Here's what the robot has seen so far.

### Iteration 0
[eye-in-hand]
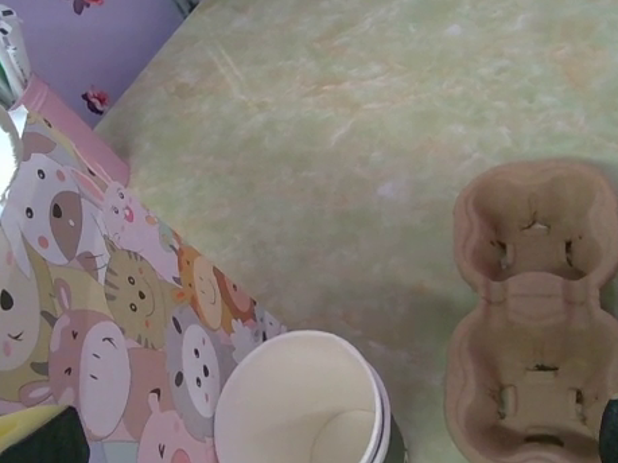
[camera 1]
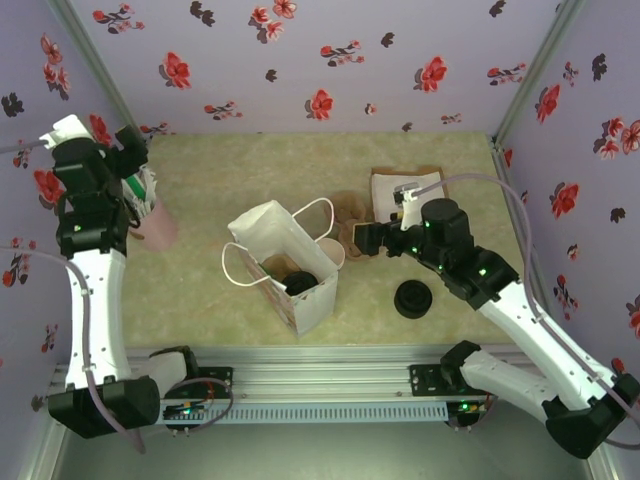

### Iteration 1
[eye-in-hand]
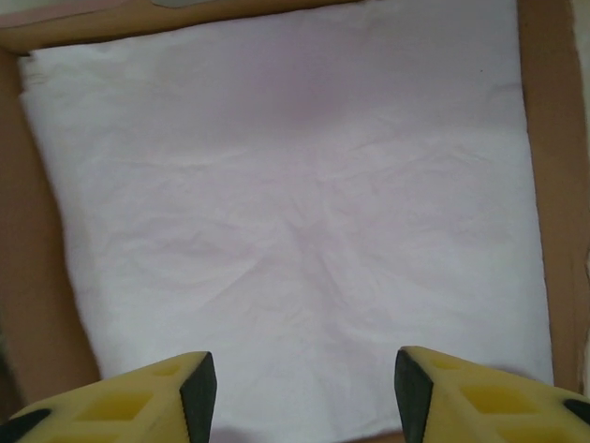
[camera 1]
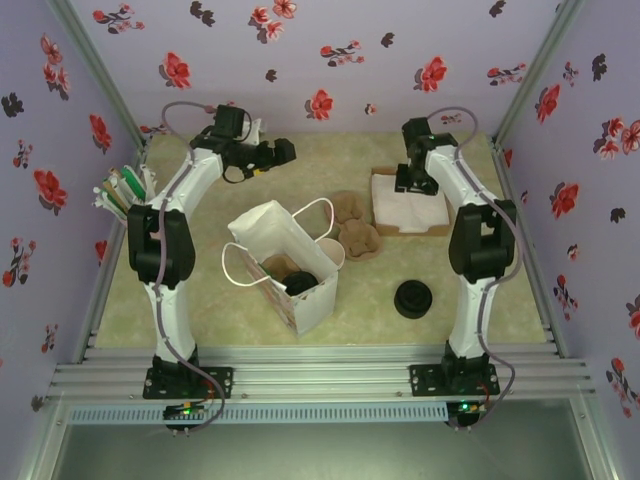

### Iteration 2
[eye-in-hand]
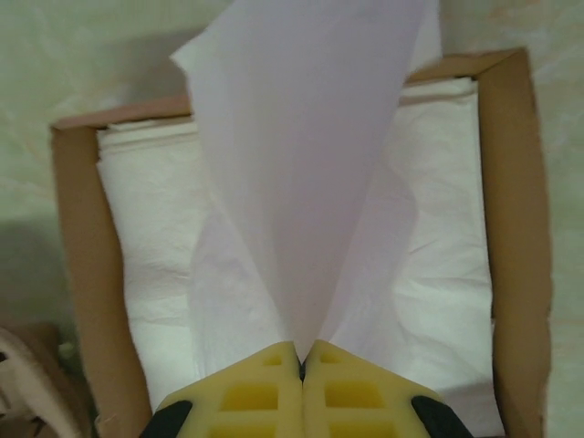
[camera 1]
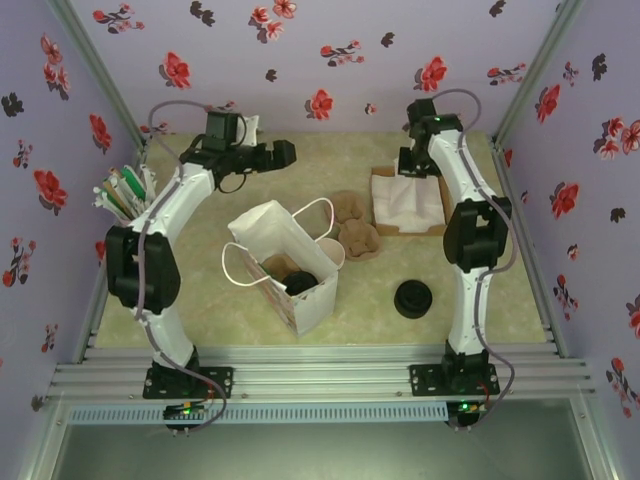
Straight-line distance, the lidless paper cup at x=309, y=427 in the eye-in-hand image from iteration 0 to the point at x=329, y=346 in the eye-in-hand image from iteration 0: 3.7 inches.
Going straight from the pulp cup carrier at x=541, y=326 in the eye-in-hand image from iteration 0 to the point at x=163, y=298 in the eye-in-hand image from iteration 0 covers 8.6 inches.
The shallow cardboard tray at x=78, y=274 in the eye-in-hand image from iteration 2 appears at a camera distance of 6.5 inches.
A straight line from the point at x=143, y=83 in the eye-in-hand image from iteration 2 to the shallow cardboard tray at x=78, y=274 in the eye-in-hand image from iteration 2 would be 4.4 inches long.
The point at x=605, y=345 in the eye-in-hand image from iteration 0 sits 11.6 inches from the camera.
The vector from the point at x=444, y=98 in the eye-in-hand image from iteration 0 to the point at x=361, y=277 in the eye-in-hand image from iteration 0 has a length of 8.2 inches.
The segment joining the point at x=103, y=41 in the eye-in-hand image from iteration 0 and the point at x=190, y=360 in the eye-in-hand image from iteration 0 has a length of 27.1 inches.
